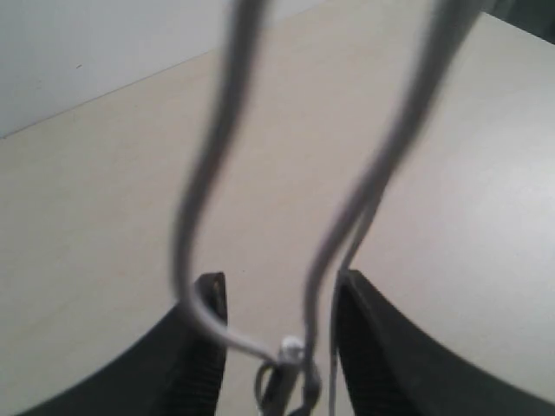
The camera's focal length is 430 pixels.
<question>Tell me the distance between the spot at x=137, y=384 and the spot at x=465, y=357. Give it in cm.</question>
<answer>~30.3cm</answer>
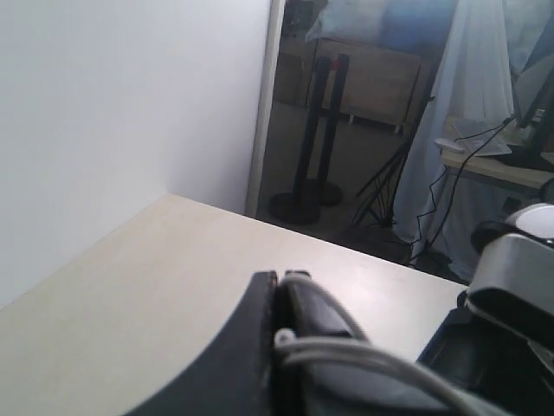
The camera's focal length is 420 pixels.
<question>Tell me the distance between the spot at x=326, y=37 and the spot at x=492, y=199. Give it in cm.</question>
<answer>~224.2cm</answer>
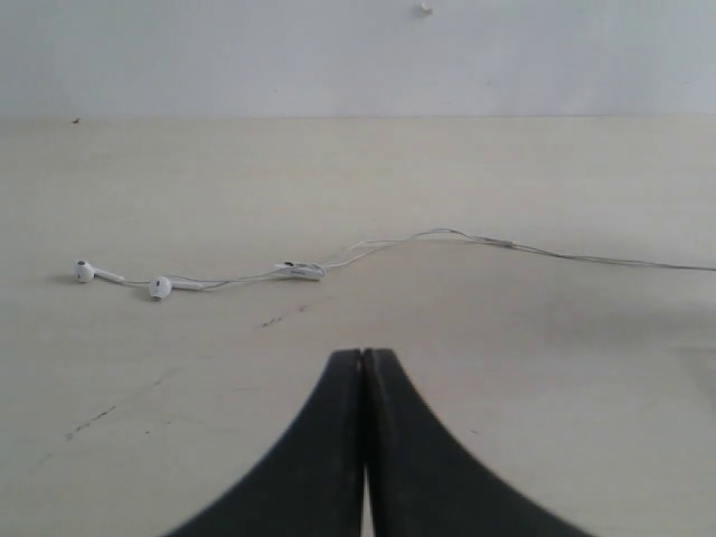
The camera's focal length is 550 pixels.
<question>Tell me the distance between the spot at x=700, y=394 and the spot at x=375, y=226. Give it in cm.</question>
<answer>~26.1cm</answer>
